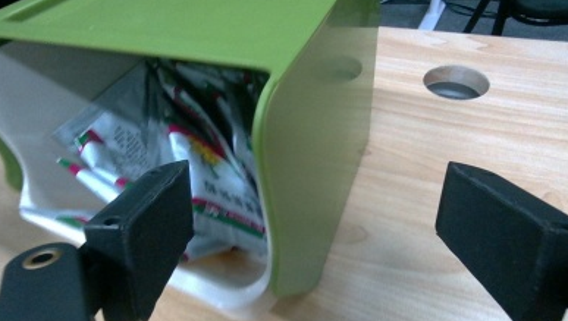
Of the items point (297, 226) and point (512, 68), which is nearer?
point (297, 226)

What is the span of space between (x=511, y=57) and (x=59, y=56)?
335 mm

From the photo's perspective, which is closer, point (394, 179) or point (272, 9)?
point (272, 9)

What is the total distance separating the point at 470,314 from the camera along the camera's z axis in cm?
14.9

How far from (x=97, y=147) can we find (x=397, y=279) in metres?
0.169

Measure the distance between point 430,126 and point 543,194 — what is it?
80mm

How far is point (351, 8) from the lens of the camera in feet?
0.364

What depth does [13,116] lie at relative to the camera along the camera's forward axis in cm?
13.9

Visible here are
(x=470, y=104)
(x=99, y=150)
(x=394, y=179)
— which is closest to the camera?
(x=99, y=150)

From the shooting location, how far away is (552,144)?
0.688ft

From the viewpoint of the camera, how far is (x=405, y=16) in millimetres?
1676

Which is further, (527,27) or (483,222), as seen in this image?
(527,27)

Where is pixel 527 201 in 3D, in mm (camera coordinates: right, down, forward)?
(54, 9, 71)

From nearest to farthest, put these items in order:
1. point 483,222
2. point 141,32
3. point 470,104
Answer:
point 483,222 < point 141,32 < point 470,104

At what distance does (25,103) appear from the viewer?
5.58 inches

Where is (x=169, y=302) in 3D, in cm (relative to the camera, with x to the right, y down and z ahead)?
(-6.2, 7.7, 17.1)

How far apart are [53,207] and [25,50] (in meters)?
0.070

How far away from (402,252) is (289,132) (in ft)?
0.413

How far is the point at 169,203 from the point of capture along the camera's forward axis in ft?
0.255

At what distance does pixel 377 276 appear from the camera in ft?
0.546

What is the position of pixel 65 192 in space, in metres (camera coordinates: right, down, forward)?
(-0.104, 0.015, 0.150)

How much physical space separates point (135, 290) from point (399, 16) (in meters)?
1.911

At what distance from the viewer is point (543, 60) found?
27.1 cm
